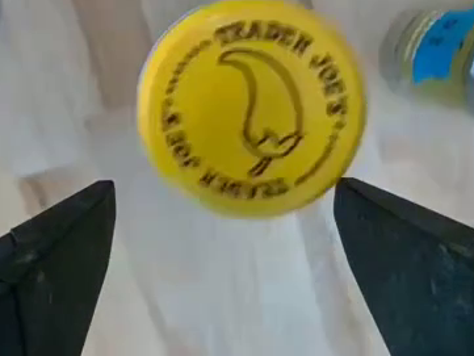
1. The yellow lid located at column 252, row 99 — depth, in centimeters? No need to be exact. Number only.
9
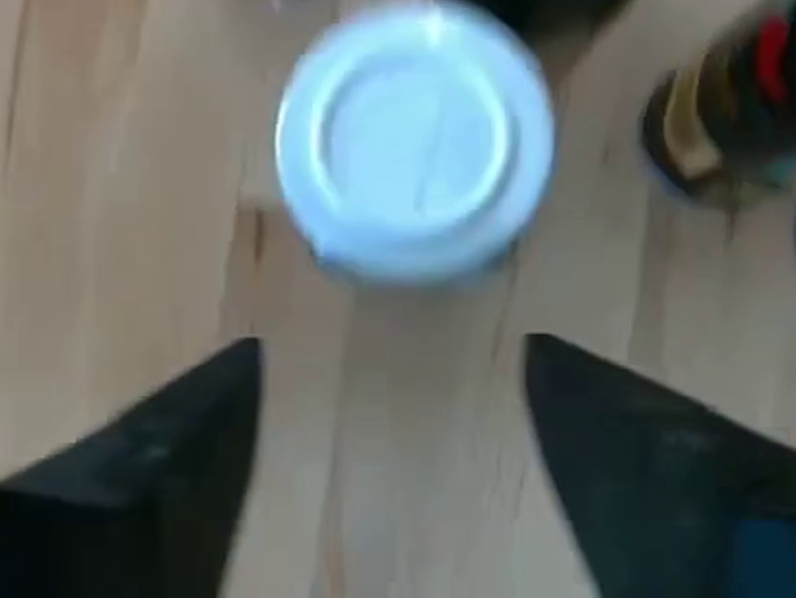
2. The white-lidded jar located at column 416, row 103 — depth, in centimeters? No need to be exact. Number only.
10
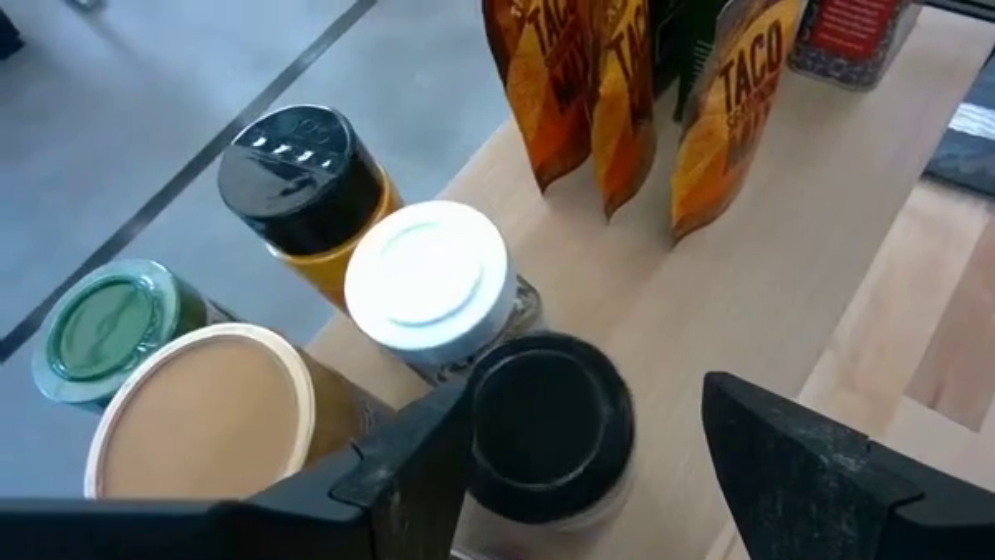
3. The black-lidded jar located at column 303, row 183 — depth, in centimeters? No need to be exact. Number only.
16
